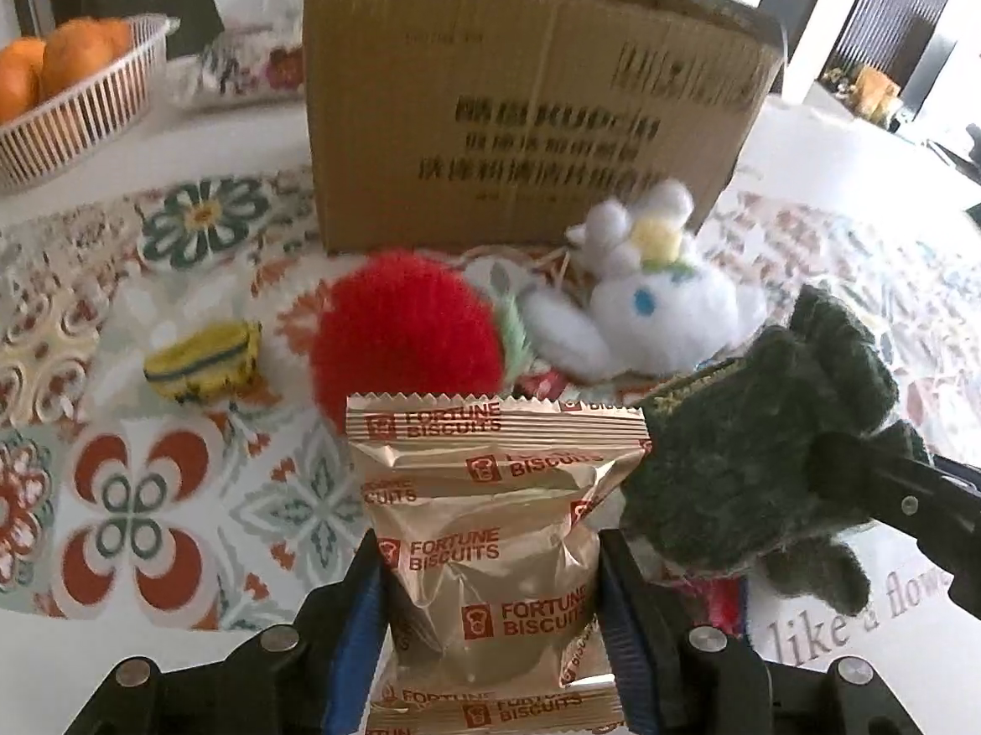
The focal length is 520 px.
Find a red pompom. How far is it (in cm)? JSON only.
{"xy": [406, 354], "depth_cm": 16.8}
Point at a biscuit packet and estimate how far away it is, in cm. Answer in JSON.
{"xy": [490, 539], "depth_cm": 10.3}
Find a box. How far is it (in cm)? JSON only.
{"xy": [532, 111], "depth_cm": 21.0}
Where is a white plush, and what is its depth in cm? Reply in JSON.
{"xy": [657, 304], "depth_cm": 22.2}
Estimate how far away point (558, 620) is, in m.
0.102
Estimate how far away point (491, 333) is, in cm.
18.9
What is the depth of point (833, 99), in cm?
180.3
